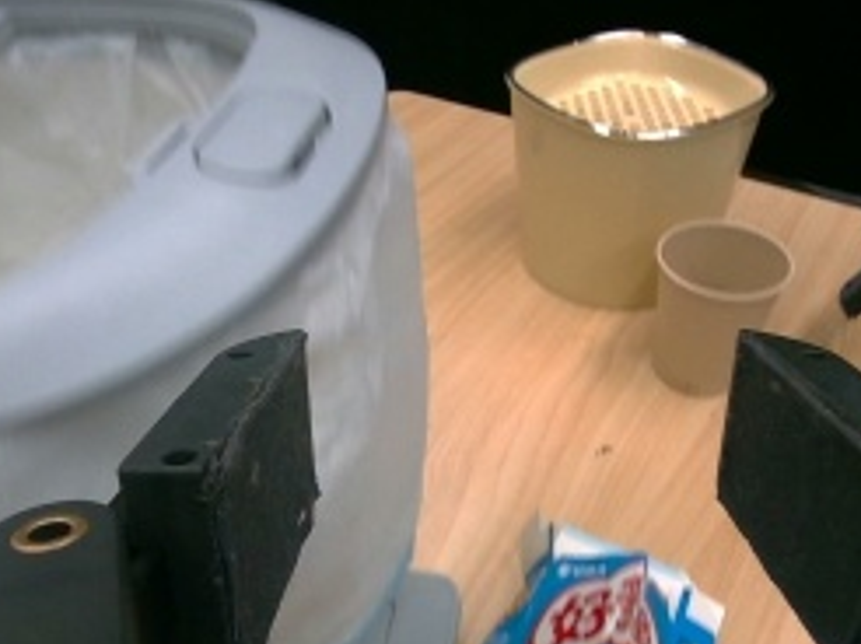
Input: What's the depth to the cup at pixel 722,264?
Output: Roughly 0.452 meters
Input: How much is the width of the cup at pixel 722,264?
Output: Roughly 0.056 meters
